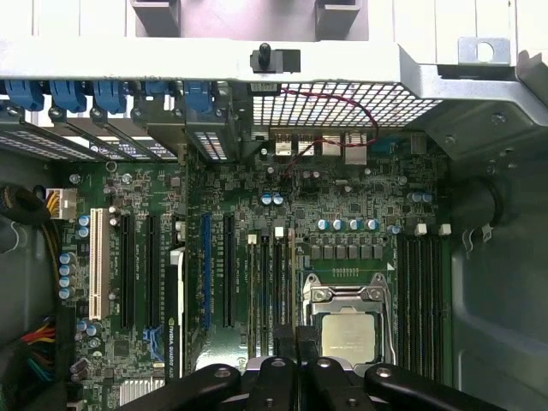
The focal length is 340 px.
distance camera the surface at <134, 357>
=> 27.1 centimeters.
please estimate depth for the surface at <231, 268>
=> 27.4 centimeters.
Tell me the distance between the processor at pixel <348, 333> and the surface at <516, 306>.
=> 11.8 centimeters.
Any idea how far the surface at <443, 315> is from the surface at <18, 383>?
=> 31.5 centimeters.
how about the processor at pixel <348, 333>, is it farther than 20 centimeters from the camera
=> Yep.
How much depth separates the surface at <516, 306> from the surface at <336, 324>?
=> 5.6 centimeters.
